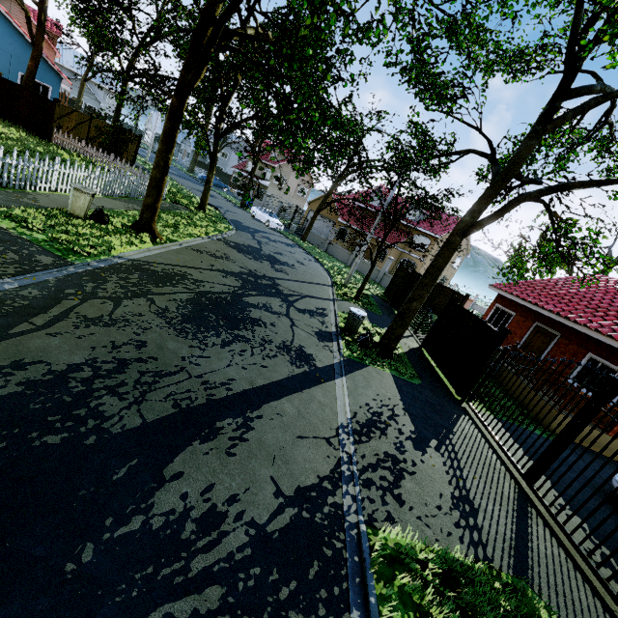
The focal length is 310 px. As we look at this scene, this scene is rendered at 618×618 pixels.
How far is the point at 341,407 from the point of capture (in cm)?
682

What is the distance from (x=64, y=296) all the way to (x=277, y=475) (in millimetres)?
5288

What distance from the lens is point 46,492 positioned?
3033 millimetres

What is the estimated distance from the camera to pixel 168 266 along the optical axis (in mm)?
9734

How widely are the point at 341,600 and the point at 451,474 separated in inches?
145

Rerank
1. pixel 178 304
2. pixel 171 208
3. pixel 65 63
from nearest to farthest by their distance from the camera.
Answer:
pixel 178 304, pixel 171 208, pixel 65 63

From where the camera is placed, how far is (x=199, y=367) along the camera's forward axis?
19.2 feet

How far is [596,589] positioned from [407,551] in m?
3.54

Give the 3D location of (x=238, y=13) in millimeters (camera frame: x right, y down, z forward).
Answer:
(-2320, -9810, 10242)

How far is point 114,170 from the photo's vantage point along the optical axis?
1984 centimetres

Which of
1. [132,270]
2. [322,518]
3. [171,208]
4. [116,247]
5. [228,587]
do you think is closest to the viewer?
[228,587]

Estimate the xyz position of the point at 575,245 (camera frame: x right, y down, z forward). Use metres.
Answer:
(8.29, -1.97, 9.62)

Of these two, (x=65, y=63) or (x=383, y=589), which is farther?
(x=65, y=63)

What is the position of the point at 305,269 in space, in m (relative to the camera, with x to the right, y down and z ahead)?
(-0.21, -2.41, 19.03)

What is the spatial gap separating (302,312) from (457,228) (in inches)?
228

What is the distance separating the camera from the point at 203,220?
61.1 feet

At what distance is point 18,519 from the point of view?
2.76 meters

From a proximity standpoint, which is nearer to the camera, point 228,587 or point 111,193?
point 228,587

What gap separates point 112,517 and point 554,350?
16942mm

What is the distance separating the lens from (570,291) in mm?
16281

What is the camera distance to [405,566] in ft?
13.1

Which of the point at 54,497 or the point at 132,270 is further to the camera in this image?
the point at 132,270

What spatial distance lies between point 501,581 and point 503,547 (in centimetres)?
69
